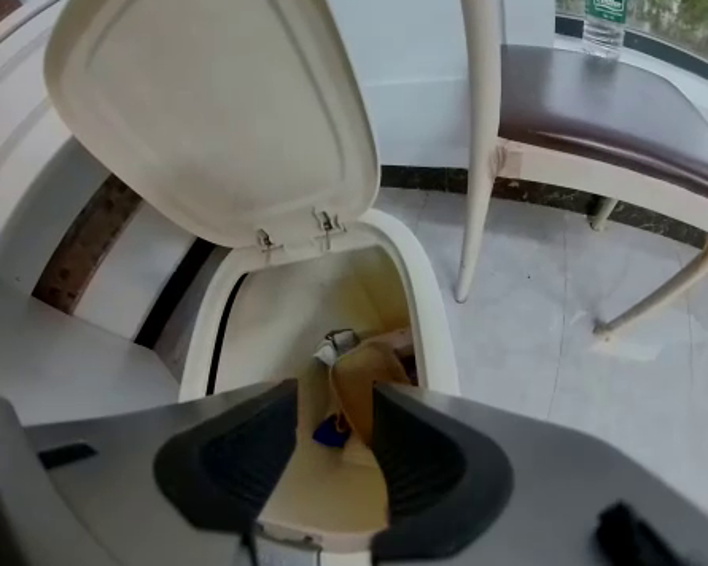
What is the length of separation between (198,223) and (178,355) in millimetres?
778

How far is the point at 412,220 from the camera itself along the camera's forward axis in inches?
27.03

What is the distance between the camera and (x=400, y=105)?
0.51m

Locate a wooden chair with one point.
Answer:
(616, 99)

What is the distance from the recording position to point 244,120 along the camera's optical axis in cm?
12.1

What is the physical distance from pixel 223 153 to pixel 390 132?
0.59 meters

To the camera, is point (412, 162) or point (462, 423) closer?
point (462, 423)

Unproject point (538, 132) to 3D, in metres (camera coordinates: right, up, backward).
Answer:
(0.178, 0.137, -0.173)

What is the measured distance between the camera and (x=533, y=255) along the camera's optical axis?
53.8 centimetres

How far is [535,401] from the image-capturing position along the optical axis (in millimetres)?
409

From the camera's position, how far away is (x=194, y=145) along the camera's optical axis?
0.13 m

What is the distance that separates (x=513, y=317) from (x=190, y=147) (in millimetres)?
622

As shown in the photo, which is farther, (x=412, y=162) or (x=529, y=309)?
(x=412, y=162)

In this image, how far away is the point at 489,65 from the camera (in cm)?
13.3

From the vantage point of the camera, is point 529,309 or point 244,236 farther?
point 529,309

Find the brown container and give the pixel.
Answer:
[368, 377]

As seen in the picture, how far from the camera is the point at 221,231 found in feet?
0.68

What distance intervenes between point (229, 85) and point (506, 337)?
603 millimetres

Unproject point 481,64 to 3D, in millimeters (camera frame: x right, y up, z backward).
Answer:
(104, 168, -134)
